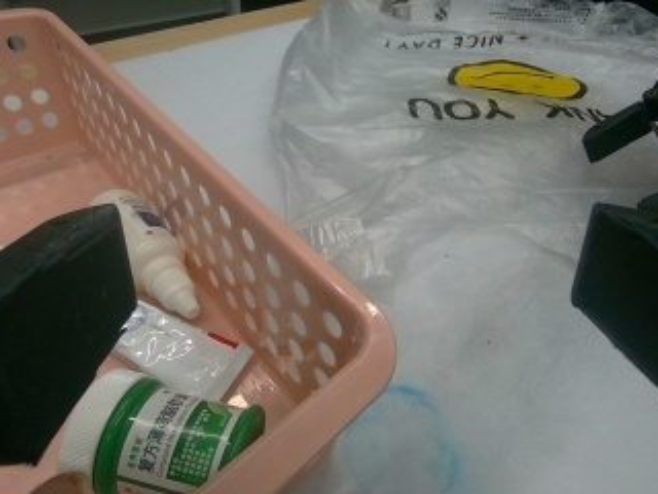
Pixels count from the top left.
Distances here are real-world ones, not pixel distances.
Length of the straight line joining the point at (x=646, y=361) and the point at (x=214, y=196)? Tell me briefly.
It's about 13.7 centimeters.
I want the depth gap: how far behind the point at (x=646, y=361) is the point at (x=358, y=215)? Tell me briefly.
The gap is 20.1 centimeters.
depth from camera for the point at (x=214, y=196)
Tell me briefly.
16.5 centimeters.
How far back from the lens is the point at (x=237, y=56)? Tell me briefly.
41.4 centimeters from the camera.
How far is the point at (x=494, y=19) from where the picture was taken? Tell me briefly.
Somewhere near 47.4 centimeters.
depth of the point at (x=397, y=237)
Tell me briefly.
I'd say 25.9 centimeters.
